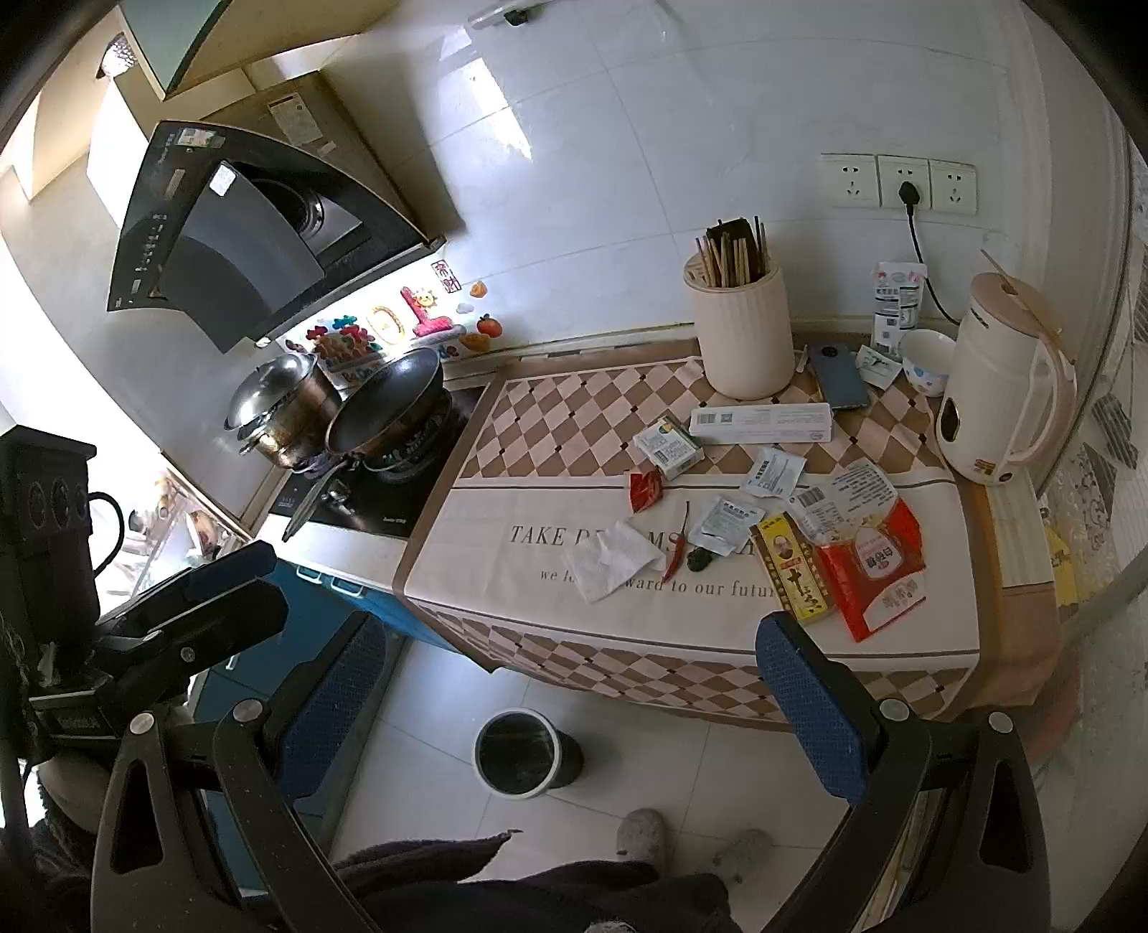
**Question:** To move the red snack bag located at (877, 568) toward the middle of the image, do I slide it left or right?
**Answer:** left

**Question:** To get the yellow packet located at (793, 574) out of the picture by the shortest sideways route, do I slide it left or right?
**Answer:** right

